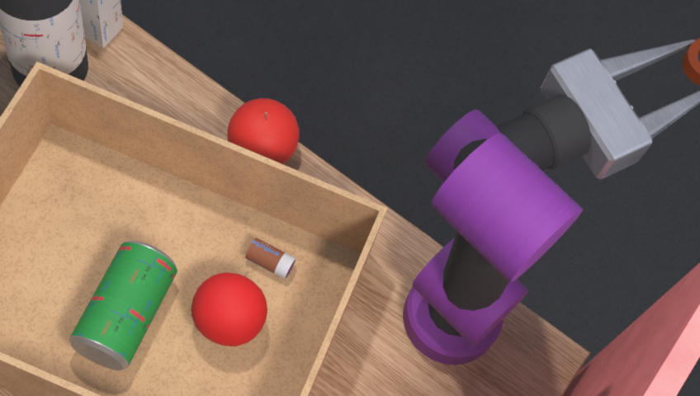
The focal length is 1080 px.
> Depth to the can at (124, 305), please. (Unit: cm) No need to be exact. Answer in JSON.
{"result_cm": 109}
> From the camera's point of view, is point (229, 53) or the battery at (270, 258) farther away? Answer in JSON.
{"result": "point (229, 53)"}
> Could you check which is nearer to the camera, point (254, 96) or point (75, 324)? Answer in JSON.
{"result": "point (75, 324)"}
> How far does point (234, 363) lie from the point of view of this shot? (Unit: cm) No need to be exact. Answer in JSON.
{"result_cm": 115}
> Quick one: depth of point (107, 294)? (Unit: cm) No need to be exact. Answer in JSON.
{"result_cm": 109}
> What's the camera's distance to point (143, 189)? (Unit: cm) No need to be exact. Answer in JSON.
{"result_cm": 122}
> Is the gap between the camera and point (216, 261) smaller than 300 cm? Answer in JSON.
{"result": true}
